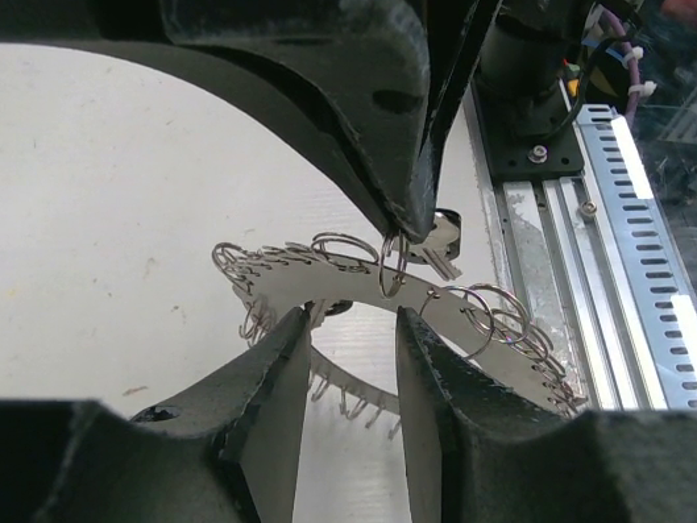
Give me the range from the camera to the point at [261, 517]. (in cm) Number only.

7.6

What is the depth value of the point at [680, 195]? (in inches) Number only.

14.7

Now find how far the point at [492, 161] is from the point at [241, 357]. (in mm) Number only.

325

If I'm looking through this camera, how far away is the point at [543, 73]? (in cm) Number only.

37.7

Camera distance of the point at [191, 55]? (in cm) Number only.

7.6

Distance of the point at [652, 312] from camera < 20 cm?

no

